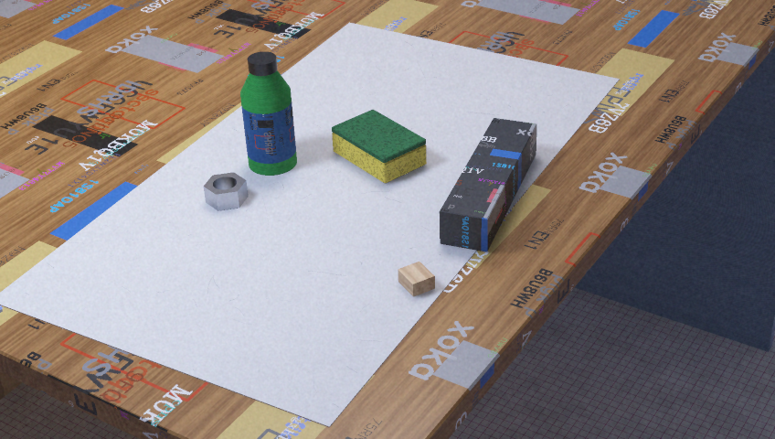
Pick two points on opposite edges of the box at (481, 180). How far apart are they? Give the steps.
Real span ~ 5.9 cm
Endpoints: (462, 171), (514, 196)
Span in the image = sqrt((514 - 462)**2 + (196 - 171)**2) = 58 px
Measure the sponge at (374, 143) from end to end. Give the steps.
Real span ~ 10.1 cm
Endpoints: (339, 123), (417, 168)
Span in the image = sqrt((417 - 339)**2 + (168 - 123)**2) = 90 px
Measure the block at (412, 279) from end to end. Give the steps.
Real span ~ 2.9 cm
Endpoints: (401, 284), (430, 273)
Span in the image = sqrt((430 - 401)**2 + (284 - 273)**2) = 31 px
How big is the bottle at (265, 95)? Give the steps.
Real span ~ 13.3 cm
Endpoints: (261, 51), (273, 175)
Span in the image = sqrt((273 - 261)**2 + (175 - 51)**2) = 125 px
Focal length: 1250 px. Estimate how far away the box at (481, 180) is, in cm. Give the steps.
Depth = focal length * real span / span in the image = 1250 * 5.9 / 58 = 127.2 cm
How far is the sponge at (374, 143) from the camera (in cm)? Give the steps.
Depth = focal length * real span / span in the image = 1250 * 10.1 / 90 = 140.3 cm
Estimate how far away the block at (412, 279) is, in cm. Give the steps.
Depth = focal length * real span / span in the image = 1250 * 2.9 / 31 = 116.9 cm
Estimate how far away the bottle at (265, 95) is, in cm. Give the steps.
Depth = focal length * real span / span in the image = 1250 * 13.3 / 125 = 133.0 cm
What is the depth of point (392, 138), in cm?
132.8
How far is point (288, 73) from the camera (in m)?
1.53
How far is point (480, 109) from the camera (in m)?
1.44
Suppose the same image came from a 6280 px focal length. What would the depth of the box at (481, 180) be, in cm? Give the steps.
Depth = focal length * real span / span in the image = 6280 * 5.9 / 58 = 638.8 cm
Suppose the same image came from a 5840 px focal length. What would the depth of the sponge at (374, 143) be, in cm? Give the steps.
Depth = focal length * real span / span in the image = 5840 * 10.1 / 90 = 655.4 cm
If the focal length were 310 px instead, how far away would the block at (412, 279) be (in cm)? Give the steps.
Depth = focal length * real span / span in the image = 310 * 2.9 / 31 = 29.0 cm
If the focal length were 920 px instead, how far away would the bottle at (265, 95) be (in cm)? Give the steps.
Depth = focal length * real span / span in the image = 920 * 13.3 / 125 = 97.9 cm
